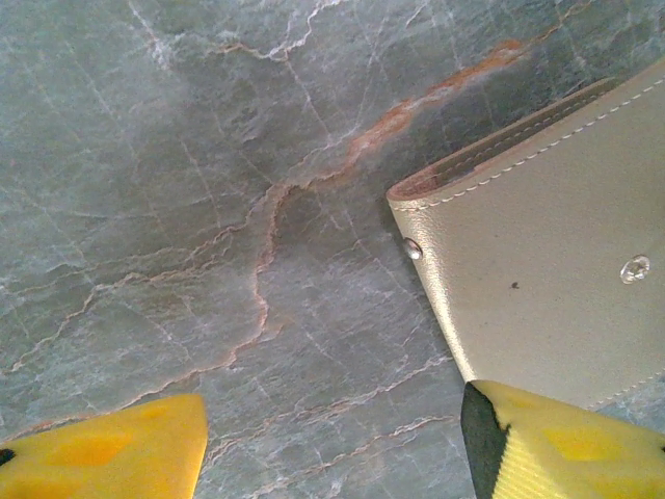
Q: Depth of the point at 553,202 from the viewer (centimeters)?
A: 10.3 centimeters.
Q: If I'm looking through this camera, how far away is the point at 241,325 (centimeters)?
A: 12.1 centimeters.
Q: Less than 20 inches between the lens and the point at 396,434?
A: Yep.
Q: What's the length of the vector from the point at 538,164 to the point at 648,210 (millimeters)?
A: 40 millimeters.
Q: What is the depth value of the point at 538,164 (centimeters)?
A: 9.8 centimeters.
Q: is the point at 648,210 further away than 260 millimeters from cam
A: Nope.
